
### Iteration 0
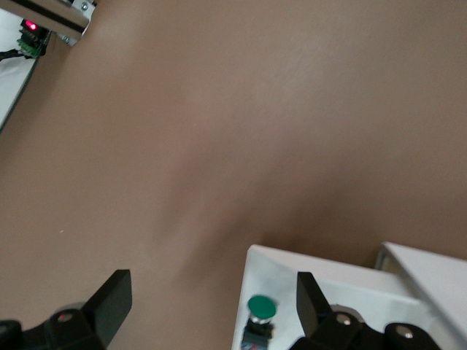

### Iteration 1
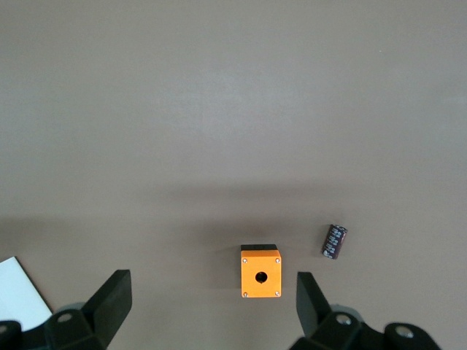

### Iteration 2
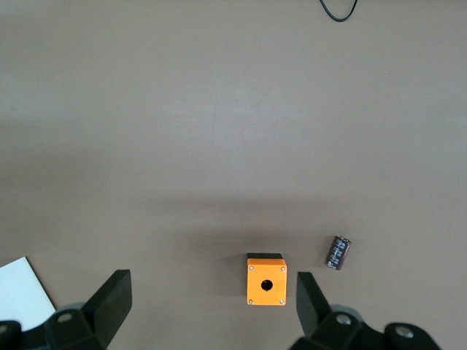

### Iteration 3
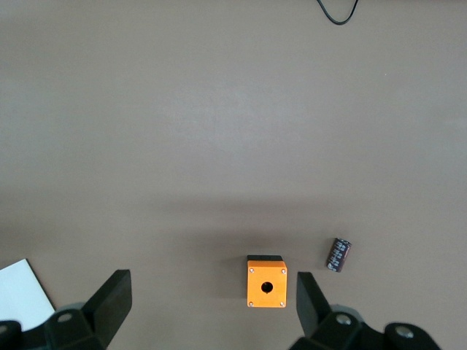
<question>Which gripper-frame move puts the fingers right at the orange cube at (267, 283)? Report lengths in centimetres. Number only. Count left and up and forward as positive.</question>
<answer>[-7.5, -18.9, 35.5]</answer>
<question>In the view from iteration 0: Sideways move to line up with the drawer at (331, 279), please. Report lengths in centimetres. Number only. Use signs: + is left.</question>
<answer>-11.7</answer>
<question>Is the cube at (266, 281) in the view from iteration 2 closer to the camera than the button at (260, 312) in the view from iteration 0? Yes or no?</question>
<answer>no</answer>
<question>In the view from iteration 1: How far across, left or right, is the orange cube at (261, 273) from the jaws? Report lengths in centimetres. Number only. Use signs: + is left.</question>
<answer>-6.4</answer>
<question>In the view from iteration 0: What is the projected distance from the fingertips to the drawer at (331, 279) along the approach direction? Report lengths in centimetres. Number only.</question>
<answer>13.3</answer>
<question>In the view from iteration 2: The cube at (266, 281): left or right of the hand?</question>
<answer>right</answer>
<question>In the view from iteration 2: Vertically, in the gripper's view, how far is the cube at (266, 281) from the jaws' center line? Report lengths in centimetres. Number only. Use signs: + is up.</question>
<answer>-18.4</answer>
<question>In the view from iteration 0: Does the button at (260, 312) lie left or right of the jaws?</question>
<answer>right</answer>
